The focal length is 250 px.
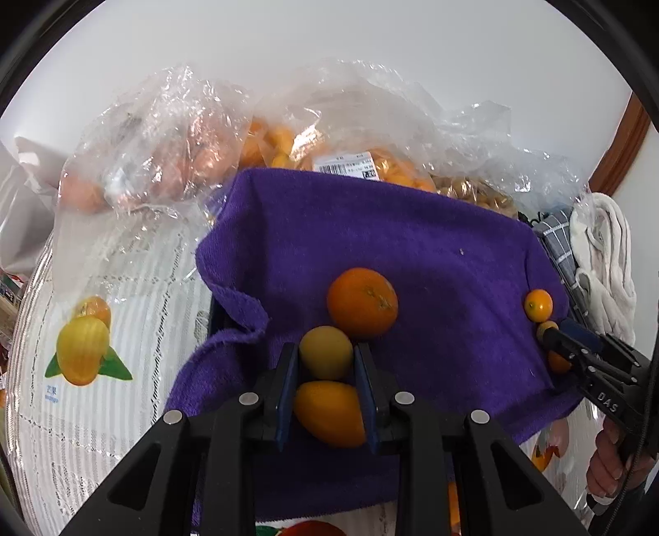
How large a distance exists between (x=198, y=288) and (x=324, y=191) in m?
0.115

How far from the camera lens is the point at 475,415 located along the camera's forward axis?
64mm

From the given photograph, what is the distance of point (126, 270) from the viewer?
0.468ft

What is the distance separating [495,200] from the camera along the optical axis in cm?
26.1

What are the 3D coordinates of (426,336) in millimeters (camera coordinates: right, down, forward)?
(69, 34, 160)

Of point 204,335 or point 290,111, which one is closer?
point 204,335

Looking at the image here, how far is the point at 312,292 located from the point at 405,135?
7.69 inches

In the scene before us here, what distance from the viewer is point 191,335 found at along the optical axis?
0.440ft

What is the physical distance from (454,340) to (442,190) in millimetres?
178

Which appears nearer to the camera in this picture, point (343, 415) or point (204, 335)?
point (343, 415)

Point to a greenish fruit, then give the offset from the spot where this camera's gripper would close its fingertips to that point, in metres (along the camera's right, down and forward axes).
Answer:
(325,350), offset (0.000, -0.006, -0.021)

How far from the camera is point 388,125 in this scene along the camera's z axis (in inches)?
8.41

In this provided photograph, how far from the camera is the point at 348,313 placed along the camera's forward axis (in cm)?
13.1

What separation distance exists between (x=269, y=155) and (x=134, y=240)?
133mm

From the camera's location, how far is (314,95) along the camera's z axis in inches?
7.15

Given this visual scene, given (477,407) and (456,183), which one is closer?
(477,407)

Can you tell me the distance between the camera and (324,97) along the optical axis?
0.602 feet

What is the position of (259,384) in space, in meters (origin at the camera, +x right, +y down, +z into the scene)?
(-0.025, 0.036, 0.087)
